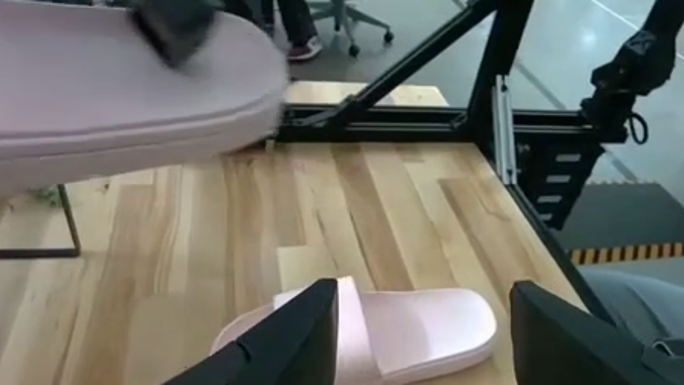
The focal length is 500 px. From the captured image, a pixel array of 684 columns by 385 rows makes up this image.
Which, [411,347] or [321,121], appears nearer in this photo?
[411,347]

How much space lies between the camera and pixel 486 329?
0.430 meters

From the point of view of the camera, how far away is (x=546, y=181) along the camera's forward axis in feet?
2.736

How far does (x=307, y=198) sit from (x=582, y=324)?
538mm

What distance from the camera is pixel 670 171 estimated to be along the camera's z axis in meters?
2.632

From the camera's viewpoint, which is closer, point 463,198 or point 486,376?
point 486,376

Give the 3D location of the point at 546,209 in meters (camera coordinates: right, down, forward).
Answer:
(0.373, 0.030, 0.874)

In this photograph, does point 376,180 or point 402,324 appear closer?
point 402,324

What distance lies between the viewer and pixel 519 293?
0.095 metres

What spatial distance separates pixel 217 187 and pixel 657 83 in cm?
67.8

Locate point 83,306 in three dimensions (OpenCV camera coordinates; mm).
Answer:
(-227, 101, 455)

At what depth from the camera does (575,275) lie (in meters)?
0.550

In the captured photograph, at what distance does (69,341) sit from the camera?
0.425 meters

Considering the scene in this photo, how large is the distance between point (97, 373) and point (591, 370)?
42.4cm

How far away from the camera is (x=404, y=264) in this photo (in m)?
0.535

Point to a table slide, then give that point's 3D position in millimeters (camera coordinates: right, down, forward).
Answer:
[384, 339], at (36, 124, 410)

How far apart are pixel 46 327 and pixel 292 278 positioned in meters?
0.212

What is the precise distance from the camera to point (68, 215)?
53.2 centimetres
